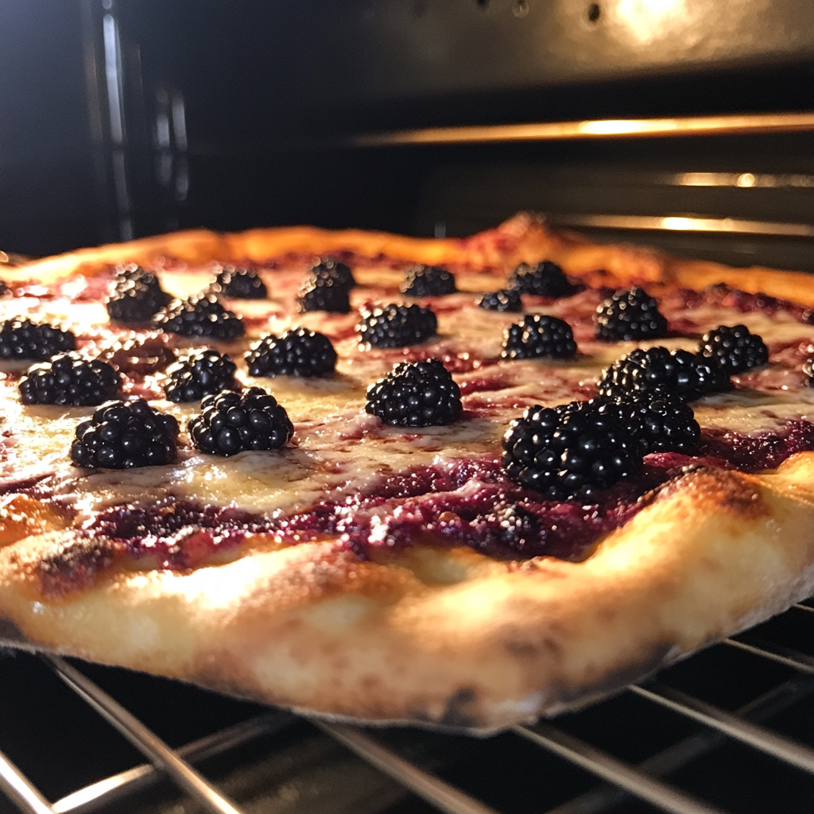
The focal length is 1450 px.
Width of the blackberry at [571, 450] please.
0.019 meters
Give me the range from the camera to the blackberry at [571, 450].
(a) 0.583 meters (b) 0.275 meters (c) 1.236 meters (d) 0.129 meters
b
